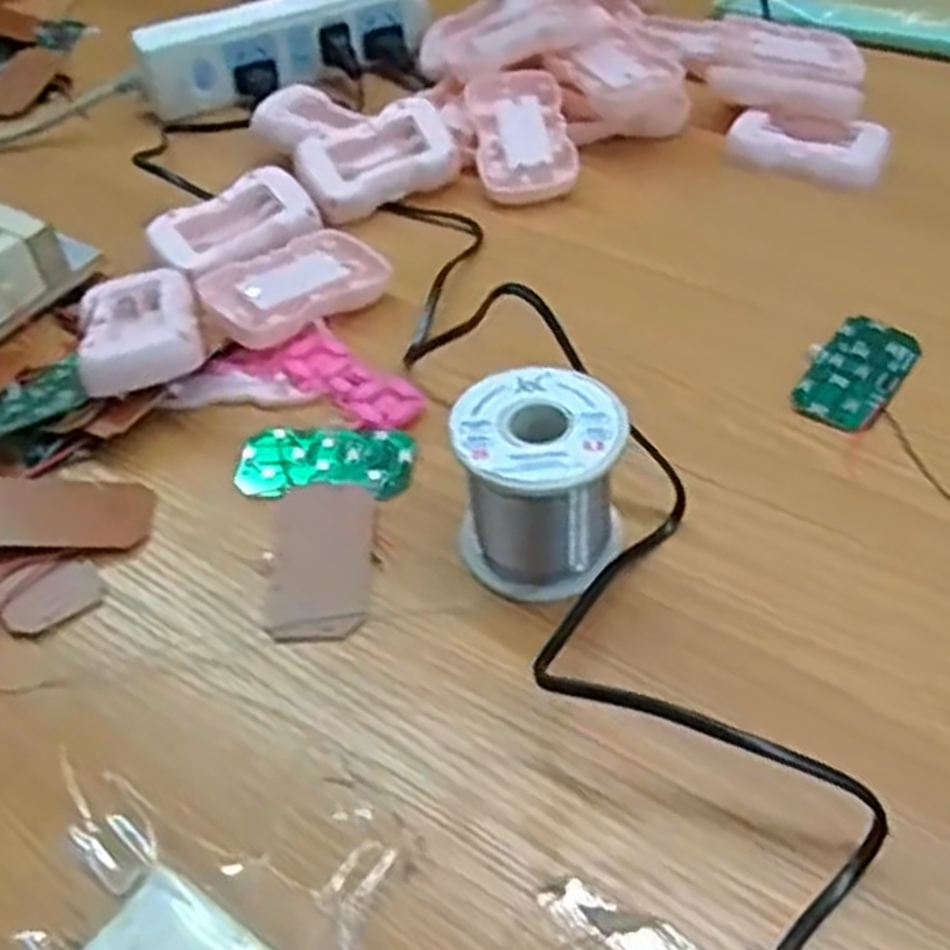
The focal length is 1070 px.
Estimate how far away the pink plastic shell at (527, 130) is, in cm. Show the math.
Edge pixels: (507, 71), (534, 204)
Actual size ≈ 7.8 cm
Apparent size = √((534 - 507)² + (204 - 71)²) = 136 px
Depth = focal length × actual size / apparent size = 1070 × 7.8 / 136 = 61.4 cm
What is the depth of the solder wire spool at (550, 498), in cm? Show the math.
Edge pixels: (539, 365), (539, 602)
Actual size ≈ 8.8 cm
Apparent size = 602 - 365 = 237 px
Depth = focal length × actual size / apparent size = 1070 × 8.8 / 237 = 39.7 cm
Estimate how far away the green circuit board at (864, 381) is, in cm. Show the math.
Edge pixels: (887, 326), (821, 424)
Actual size ≈ 5.3 cm
Apparent size = √((887 - 821)² + (424 - 326)²) = 118 px
Depth = focal length × actual size / apparent size = 1070 × 5.3 / 118 = 48.1 cm
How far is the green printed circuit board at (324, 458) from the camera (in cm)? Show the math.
Edge pixels: (236, 462), (414, 462)
Actual size ≈ 7.6 cm
Apparent size = 414 - 236 = 178 px
Depth = focal length × actual size / apparent size = 1070 × 7.6 / 178 = 45.7 cm
